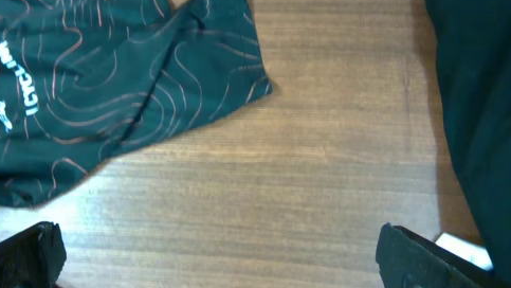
lateral gap from the jaws to the black garment at pixel (52, 72) ... 17.4 cm left
forward reach from the gripper tips to the black garment at pixel (52, 72) ... 26.3 cm
